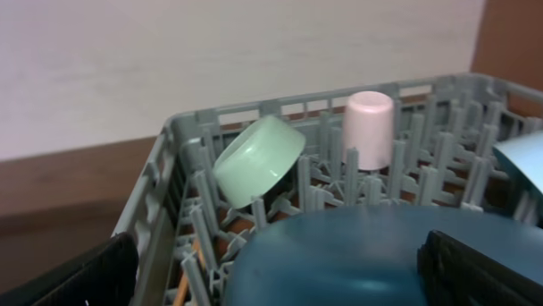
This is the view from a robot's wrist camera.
| farther object (the surface at <270, 10> | the surface at <517, 132>) | surface at <270, 10> |
| sensor-to-surface at <202, 78> distance (inches) | 22.4 |
| the surface at <486, 110> depth from viewpoint (inches) | 17.5 |
